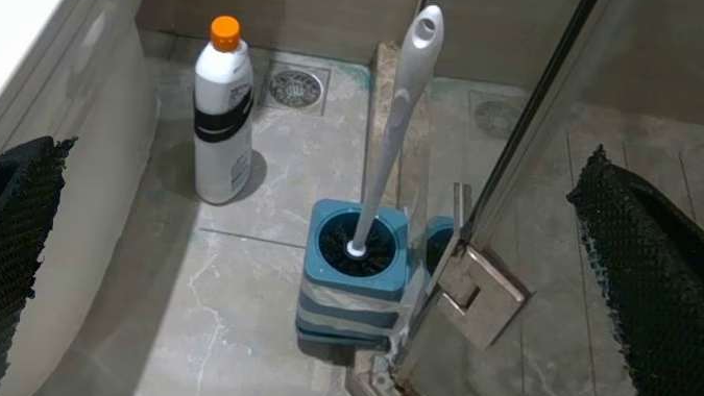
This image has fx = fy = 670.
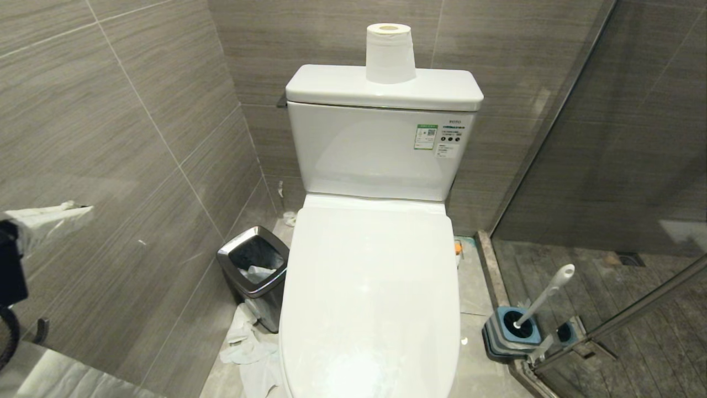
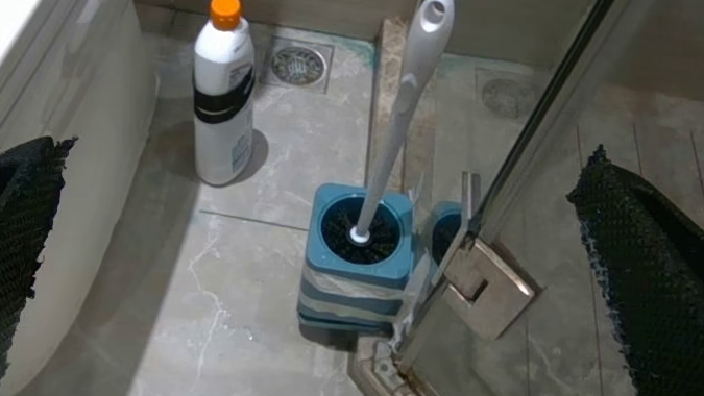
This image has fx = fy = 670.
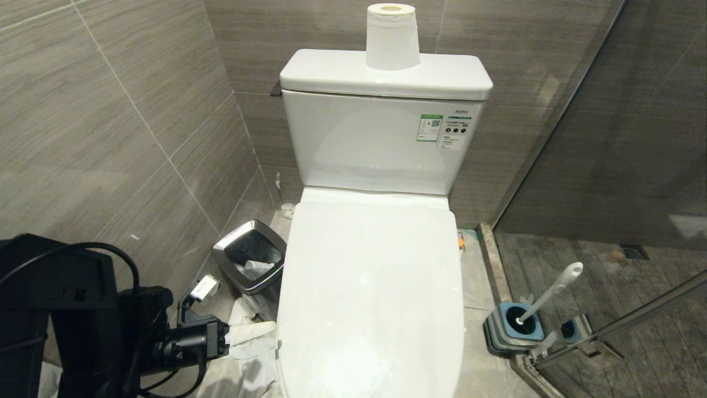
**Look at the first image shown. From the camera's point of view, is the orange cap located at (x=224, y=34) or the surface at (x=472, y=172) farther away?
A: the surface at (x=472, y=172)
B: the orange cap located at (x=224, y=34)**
B

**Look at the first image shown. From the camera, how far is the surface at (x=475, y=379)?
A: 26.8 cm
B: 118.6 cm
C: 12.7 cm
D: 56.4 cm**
D

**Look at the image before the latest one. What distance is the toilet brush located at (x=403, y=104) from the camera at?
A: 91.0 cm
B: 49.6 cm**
B

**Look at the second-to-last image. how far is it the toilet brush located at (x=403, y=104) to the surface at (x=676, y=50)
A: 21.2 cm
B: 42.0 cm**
A

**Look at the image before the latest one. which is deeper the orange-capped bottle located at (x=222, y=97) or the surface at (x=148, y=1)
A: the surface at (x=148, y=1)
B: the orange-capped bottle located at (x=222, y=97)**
A

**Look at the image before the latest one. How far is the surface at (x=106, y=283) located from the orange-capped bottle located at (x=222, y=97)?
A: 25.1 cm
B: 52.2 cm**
A

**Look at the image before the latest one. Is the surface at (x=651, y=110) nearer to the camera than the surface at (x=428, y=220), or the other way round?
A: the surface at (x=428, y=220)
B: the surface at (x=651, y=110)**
B

